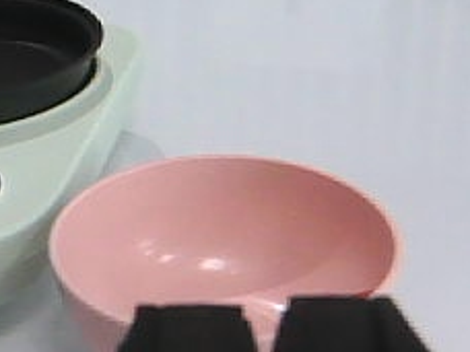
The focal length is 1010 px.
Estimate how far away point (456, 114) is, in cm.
64.1
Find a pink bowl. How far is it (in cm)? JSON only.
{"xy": [209, 227], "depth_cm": 43.8}
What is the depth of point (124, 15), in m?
0.790
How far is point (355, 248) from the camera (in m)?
0.413
